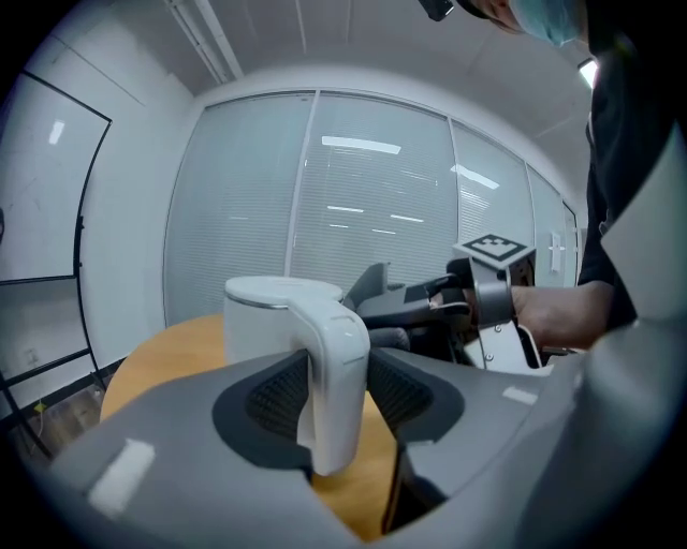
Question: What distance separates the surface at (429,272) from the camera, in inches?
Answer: 39.5

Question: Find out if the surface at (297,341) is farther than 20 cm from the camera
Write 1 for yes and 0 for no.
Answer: 0

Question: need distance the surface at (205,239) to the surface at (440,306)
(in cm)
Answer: 133.1

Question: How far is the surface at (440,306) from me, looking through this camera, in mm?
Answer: 124

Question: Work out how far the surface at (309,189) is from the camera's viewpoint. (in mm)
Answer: 950

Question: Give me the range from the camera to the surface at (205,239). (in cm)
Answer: 91.8

